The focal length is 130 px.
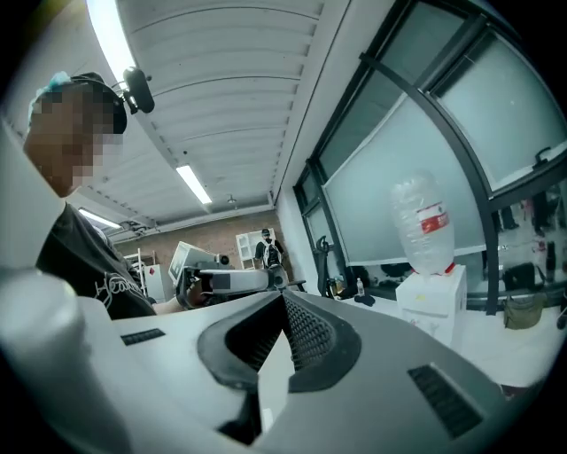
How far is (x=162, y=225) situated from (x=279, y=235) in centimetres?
328.7

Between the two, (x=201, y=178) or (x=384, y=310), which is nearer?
(x=384, y=310)

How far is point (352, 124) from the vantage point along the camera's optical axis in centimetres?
123.7

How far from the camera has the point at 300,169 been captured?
8.070 ft

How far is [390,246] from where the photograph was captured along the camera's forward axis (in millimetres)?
1125

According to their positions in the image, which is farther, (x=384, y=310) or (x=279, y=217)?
(x=279, y=217)

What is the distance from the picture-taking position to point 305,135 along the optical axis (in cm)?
163.5

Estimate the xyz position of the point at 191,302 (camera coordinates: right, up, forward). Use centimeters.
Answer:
(-13.2, -11.2, 15.6)

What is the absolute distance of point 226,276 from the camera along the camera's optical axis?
15.2 cm

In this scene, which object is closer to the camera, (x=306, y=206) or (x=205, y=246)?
(x=306, y=206)

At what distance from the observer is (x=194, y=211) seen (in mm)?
3135

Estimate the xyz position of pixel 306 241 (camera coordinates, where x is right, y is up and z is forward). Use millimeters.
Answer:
(474, -337, 2728)

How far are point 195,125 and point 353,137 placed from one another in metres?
1.926

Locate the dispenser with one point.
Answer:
(434,297)

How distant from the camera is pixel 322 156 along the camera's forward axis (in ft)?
6.438

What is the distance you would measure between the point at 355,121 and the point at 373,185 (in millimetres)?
780

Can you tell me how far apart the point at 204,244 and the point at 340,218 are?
3.266 metres

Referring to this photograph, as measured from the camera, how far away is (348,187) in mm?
1543
